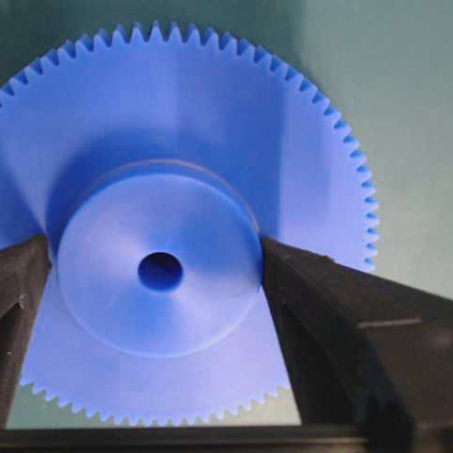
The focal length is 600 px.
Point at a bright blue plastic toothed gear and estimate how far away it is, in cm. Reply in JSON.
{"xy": [162, 142], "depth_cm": 16.0}
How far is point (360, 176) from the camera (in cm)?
16.6
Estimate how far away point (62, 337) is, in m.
0.180
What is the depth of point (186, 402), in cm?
19.2
